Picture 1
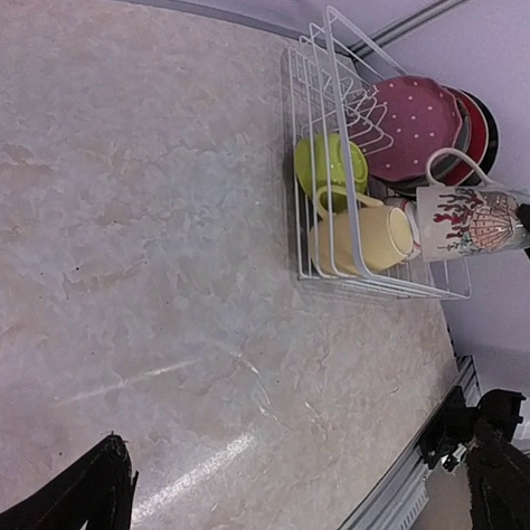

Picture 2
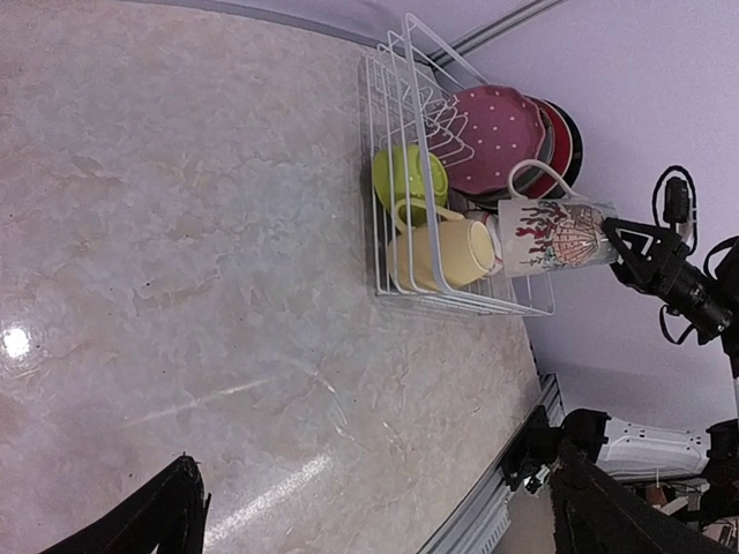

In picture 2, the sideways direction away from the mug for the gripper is left.
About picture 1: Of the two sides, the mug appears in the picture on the right.
